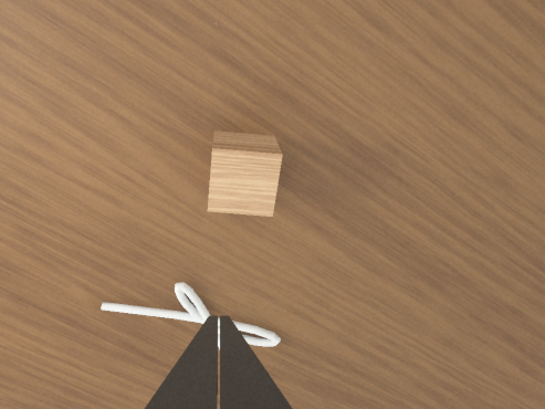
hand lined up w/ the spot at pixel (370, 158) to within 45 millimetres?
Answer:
No.
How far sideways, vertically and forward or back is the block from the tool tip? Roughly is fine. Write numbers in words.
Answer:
Thirteen millimetres right, eleven millimetres up, ninety-nine millimetres forward.
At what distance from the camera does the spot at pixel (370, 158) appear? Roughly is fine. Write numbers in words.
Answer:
Two hundred thirty-seven millimetres.
